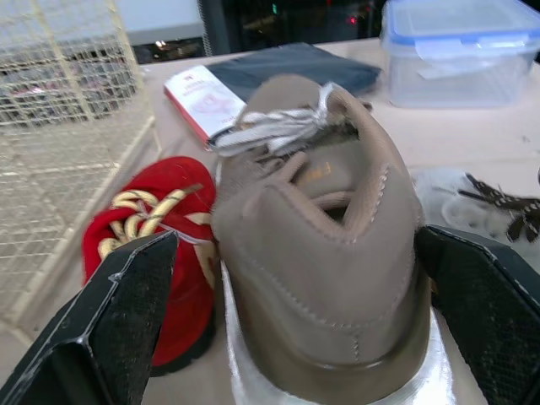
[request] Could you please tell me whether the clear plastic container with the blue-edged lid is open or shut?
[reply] Shut
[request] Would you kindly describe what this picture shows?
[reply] A brown shoe sits between two black gripper fingers on a light table, with a red shoe, a clear plastic container, a wire mesh rack and a few other items around it.
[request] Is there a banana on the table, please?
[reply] No, there isn't
[request] Camera distance of the spot at pixel [251, 367]?
[reply] 11.3 cm
[request] Of the two, the spot at pixel [474, 90] and the spot at pixel [234, 234], which one is farther back?
[reply] the spot at pixel [474, 90]
[request] How far does the camera sit from the red shoe near [148, 206]?
[reply] 18.2 cm
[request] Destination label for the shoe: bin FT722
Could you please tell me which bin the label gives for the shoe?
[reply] The shoe should go in bin FT722.
